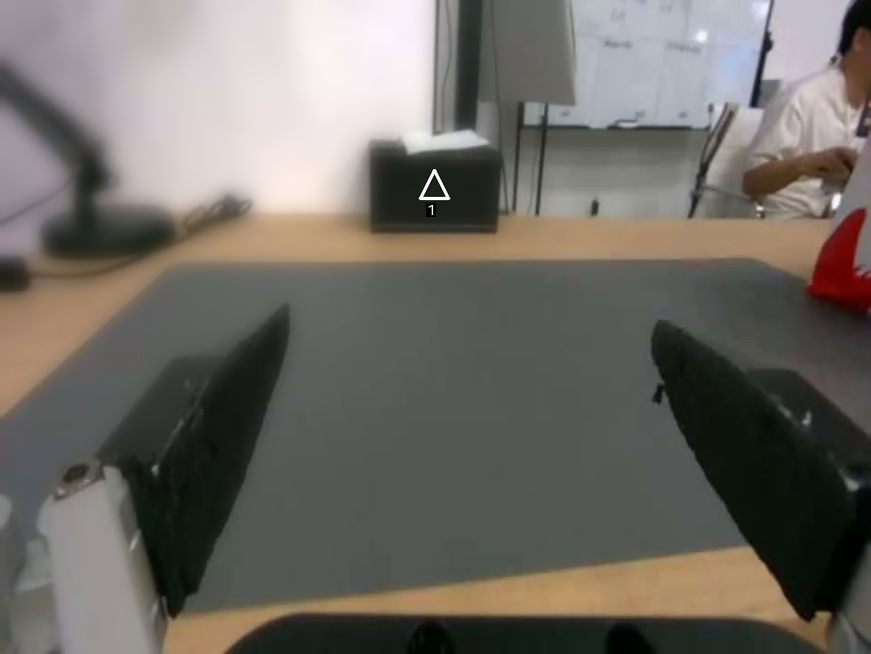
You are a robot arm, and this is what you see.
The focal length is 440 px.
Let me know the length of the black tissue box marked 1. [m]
roughly 0.196 m
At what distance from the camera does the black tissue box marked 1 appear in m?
roughly 0.641 m
